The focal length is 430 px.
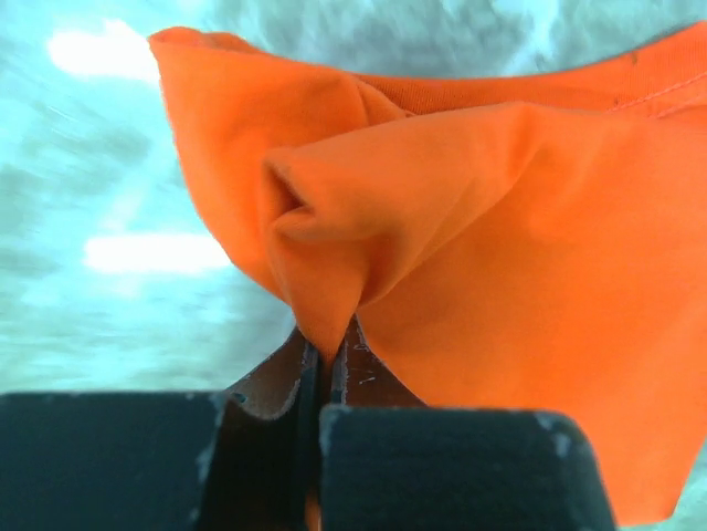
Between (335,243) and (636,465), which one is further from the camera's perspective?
(636,465)

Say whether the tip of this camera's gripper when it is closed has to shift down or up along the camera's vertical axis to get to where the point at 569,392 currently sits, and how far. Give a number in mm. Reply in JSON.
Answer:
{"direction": "down", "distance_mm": 39}

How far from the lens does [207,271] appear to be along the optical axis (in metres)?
0.176

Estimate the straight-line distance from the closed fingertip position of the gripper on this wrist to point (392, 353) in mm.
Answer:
42

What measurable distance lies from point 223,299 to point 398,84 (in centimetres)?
10.9

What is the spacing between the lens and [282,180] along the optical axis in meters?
0.133

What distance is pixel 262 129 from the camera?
0.143 metres

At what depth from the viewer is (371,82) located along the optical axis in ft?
0.498

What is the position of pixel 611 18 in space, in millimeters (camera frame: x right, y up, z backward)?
(97, 94, -160)

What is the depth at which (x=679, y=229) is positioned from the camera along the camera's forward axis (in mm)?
183

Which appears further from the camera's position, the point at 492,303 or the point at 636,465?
the point at 636,465

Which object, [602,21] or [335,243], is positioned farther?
[602,21]

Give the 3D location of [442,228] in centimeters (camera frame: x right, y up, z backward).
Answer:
(3.2, 1.4, -15.2)

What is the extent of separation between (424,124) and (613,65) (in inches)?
3.43

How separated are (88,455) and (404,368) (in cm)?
15.9

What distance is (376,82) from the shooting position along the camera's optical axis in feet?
0.499

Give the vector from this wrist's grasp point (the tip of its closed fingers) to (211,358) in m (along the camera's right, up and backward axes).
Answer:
(-0.056, -0.023, -0.042)

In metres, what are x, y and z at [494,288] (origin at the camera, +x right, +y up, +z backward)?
(0.059, -0.008, -0.179)

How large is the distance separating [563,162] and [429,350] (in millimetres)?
90

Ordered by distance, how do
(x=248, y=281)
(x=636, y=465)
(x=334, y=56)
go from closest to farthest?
(x=334, y=56), (x=248, y=281), (x=636, y=465)

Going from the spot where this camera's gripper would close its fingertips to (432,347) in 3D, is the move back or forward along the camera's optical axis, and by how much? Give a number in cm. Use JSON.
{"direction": "forward", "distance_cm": 3.2}

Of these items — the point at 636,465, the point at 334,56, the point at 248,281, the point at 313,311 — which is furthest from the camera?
the point at 636,465

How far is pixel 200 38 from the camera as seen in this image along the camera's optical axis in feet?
0.454

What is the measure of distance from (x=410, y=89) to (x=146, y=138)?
96 millimetres

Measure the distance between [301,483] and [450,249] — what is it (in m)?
0.123

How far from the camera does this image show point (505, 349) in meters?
0.187

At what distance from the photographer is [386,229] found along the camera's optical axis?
135mm
